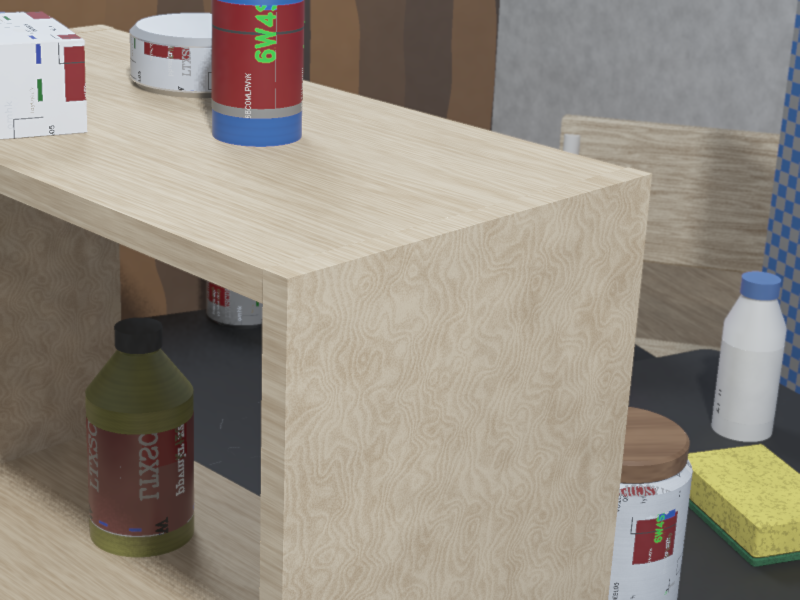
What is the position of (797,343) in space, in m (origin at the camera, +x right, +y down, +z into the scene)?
(0.446, 0.049, 1.729)

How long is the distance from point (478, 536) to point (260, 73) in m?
0.257

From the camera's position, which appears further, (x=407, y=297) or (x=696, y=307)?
(x=696, y=307)

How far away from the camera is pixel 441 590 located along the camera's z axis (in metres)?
0.747

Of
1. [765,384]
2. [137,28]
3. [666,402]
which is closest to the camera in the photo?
[137,28]

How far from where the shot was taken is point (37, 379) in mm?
1109

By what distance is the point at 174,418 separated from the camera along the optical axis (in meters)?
0.970

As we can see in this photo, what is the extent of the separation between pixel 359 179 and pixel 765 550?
45.4 cm

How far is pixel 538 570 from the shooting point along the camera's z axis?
2.641 ft

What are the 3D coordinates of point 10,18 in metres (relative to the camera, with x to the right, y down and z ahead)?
(-0.211, -0.152, 0.833)

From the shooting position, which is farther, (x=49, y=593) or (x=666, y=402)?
(x=666, y=402)

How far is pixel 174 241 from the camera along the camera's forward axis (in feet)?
2.166

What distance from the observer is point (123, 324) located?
974 millimetres

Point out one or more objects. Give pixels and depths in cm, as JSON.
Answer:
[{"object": "bottle", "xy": [140, 447], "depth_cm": 96.5}]

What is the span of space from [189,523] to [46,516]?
103 mm

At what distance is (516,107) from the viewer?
560.0cm

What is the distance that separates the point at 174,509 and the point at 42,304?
19.9 cm

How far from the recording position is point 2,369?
1.085m
